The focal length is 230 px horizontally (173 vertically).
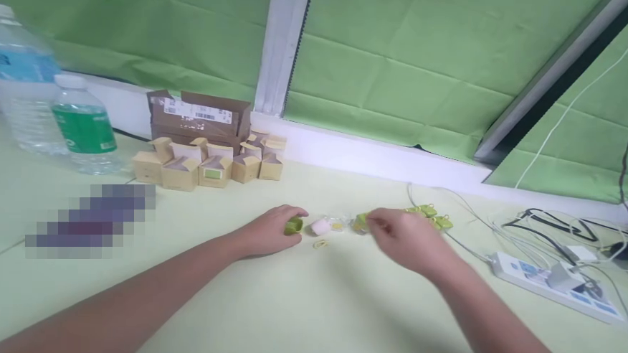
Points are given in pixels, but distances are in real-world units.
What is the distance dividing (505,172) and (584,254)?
358 millimetres

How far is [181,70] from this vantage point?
0.700 m

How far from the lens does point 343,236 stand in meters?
0.465

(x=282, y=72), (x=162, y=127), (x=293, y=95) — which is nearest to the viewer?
(x=162, y=127)

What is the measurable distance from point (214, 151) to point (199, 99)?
0.648 ft

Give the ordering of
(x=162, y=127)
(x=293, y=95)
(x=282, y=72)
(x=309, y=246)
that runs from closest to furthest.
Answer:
(x=309, y=246), (x=162, y=127), (x=282, y=72), (x=293, y=95)

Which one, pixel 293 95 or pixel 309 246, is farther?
pixel 293 95

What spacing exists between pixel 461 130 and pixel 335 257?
2.336 ft

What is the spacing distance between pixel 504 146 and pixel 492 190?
8.39 inches

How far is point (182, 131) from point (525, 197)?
1127mm

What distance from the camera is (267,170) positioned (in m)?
0.596

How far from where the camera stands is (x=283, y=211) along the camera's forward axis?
1.357 feet

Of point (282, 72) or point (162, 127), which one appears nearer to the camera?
point (162, 127)

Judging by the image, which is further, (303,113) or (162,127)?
(303,113)

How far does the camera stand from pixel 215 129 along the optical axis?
1.723 ft

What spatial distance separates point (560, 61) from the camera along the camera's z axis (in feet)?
1.745

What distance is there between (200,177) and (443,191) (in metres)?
0.720

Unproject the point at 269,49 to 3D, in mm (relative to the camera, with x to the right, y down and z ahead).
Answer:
(-111, -432, 591)

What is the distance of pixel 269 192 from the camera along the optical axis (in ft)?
1.847

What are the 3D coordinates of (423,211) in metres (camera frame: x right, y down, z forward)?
(0.273, 0.115, 0.542)

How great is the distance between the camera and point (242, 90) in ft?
2.317

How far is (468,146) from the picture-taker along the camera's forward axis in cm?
76.1

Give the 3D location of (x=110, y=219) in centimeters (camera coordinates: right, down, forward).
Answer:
(-33.0, 9.2, 42.8)
